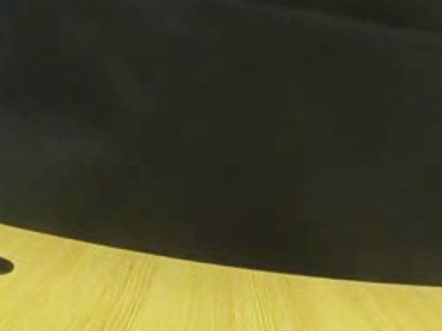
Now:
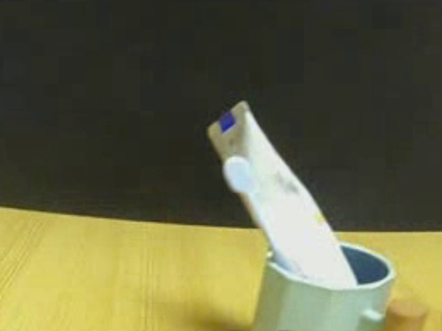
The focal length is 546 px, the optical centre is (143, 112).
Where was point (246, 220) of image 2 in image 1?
[354, 274]
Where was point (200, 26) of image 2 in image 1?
[331, 79]
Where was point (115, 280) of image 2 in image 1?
[233, 328]
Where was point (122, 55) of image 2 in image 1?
[252, 103]
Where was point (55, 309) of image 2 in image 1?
out of view
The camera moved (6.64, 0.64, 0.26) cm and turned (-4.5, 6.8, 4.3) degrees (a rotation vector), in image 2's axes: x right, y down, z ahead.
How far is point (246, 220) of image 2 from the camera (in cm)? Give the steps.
Match in image 1: (354, 274)
Lens distortion: too large to triangulate
Estimated depth ≈ 62.9 cm
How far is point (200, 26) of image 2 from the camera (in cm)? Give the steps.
Match in image 1: (331, 79)
Lens distortion: too large to triangulate
Estimated depth ≈ 55.7 cm
